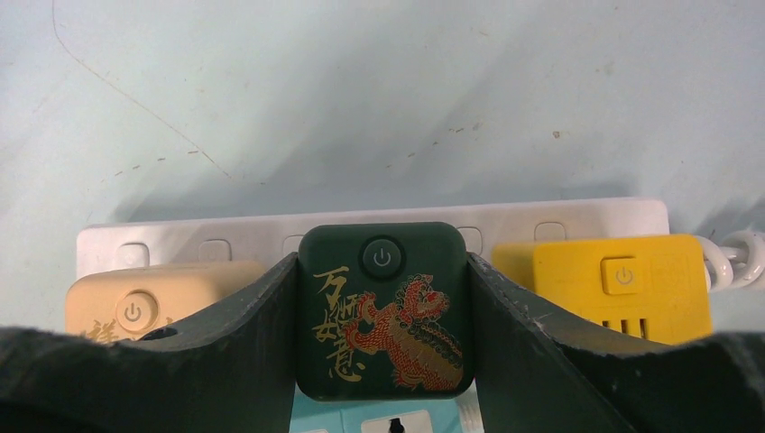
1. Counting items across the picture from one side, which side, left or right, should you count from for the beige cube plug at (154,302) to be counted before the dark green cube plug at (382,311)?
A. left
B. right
A
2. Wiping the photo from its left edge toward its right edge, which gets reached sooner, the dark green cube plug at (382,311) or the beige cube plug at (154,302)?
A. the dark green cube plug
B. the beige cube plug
B
